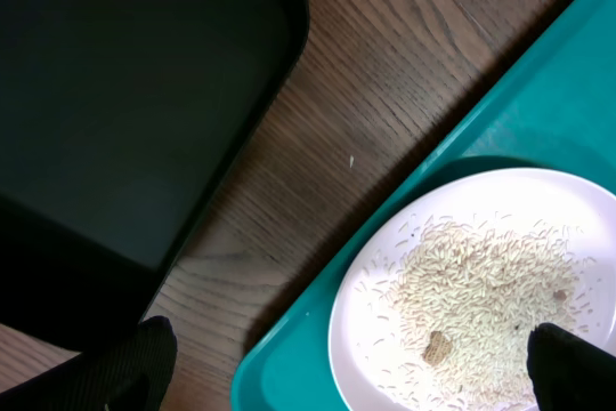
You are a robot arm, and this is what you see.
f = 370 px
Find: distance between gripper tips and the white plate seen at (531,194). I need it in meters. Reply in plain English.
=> About 0.142 m straight-line.
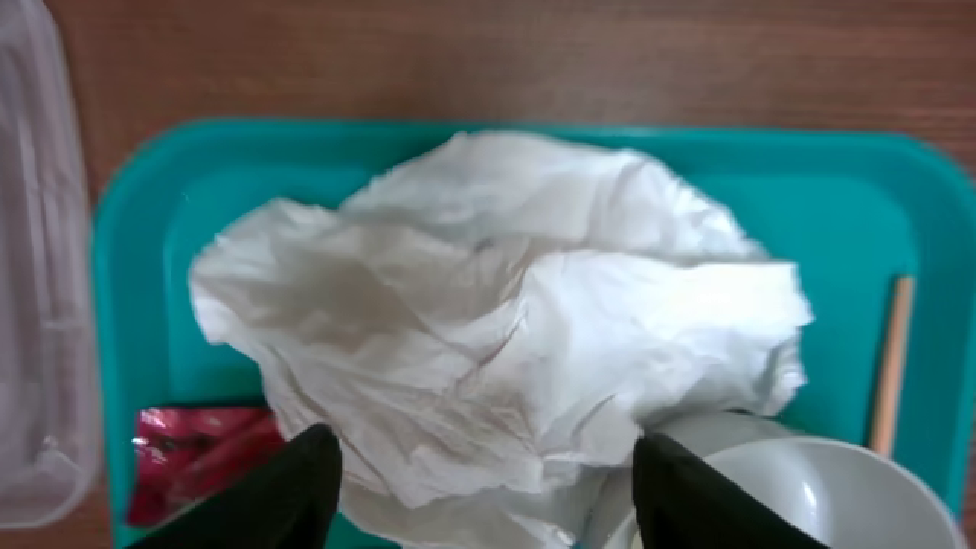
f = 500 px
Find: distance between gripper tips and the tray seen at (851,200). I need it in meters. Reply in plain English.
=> About 0.161 m straight-line.
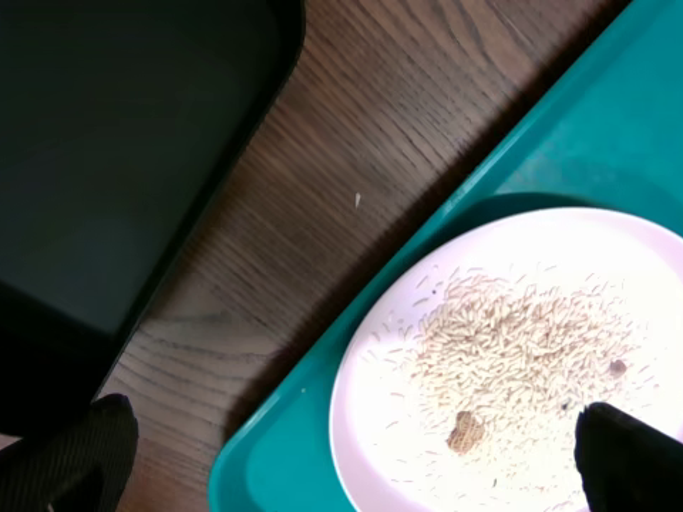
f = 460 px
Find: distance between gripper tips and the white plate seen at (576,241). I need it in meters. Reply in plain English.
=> About 0.140 m straight-line.
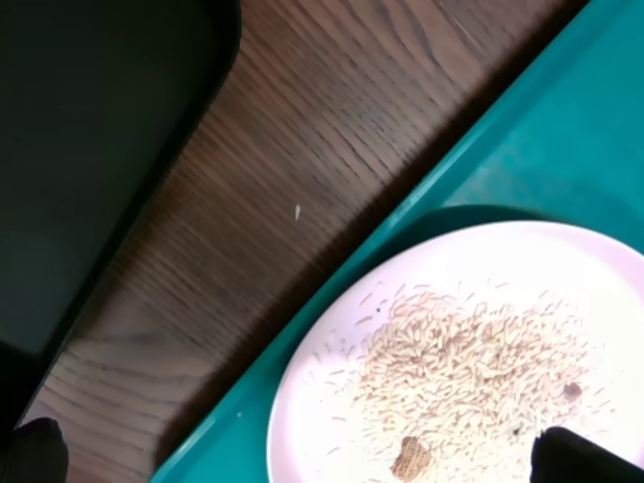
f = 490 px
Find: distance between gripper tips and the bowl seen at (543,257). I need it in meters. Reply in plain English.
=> About 0.144 m straight-line.
